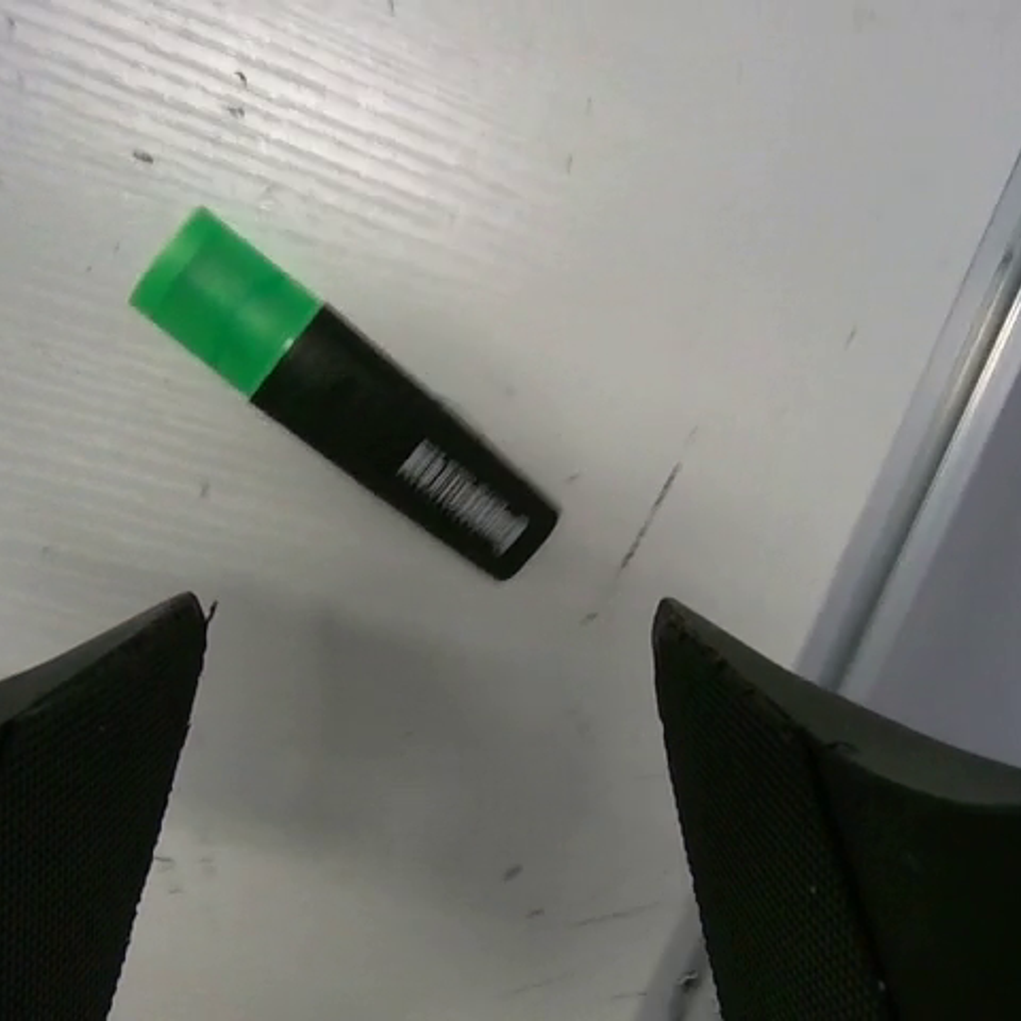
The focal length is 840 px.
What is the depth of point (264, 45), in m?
0.17
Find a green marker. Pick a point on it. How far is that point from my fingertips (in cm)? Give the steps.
Where the fingertips would meet: at (424, 616), depth ≈ 14.9 cm
Green marker: at (254, 324), depth ≈ 17.3 cm
Forward = object depth - fingertip depth = 17.3 - 14.9 = 2.4 cm
Right of the fingertips ≈ -3.6 cm
Down from the fingertips ≈ -5.8 cm
Distance = sqrt(forward^2 + right^2 + down^2) = sqrt(2.4^2 + (-3.6)^2 + (-5.8)^2) = 7.2 cm
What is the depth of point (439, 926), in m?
0.23
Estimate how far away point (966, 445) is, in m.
0.22
